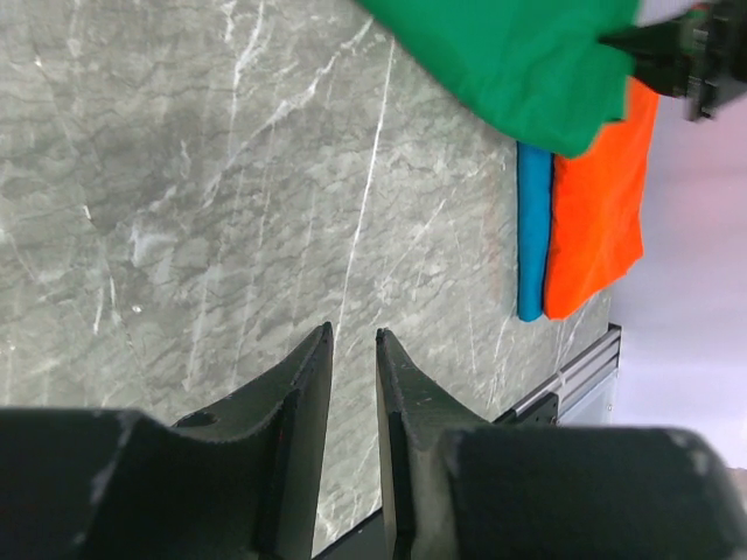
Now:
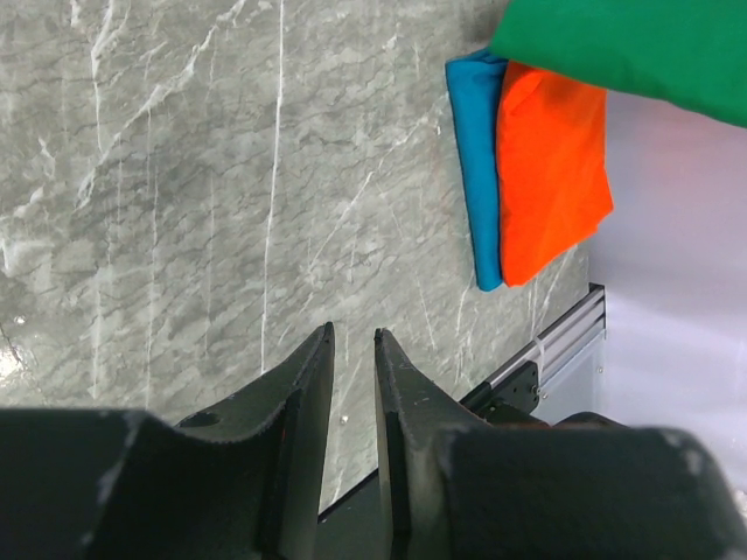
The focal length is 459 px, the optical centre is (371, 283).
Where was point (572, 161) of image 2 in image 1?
[618, 207]
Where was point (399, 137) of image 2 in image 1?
[471, 169]
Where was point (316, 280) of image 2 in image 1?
[386, 296]
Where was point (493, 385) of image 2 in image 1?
[518, 413]
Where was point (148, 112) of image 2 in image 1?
[273, 125]
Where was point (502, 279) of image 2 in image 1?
[543, 311]
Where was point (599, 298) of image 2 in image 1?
[615, 337]
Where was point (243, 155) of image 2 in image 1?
[343, 173]
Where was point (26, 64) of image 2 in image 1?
[182, 72]
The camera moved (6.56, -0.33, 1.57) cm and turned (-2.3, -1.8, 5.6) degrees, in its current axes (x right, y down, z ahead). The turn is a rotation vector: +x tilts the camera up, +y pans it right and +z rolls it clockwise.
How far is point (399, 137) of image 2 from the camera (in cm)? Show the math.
In image 1: (471, 169)
Lens distortion: small
Corrected for the turn = (471, 169) rotated by (2.3, 1.8, -5.6) degrees = (475, 138)
Shift in x = 475 - 399 = 76 px
Pixels from centre = 475 - 371 = 104 px
Depth = (focal length × move right - pixels from centre × move ahead) / shift = (459 × 6.56 - 104 × 1.57) / 76 = (3011.04 - 163.28) / 76 = 2847.76 / 76 = 37.5 cm
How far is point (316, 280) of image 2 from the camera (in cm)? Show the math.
In image 1: (386, 296)
Lens distortion: small
Corrected for the turn = (386, 296) rotated by (2.3, 1.8, -5.6) degrees = (401, 275)
Shift in x = 401 - 316 = 85 px
Pixels from centre = 401 - 371 = 30 px
Depth = (focal length × move right - pixels from centre × move ahead) / shift = (459 × 6.56 - 30 × 1.57) / 85 = (3011.04 - 47.1) / 85 = 2963.94 / 85 = 34.9 cm
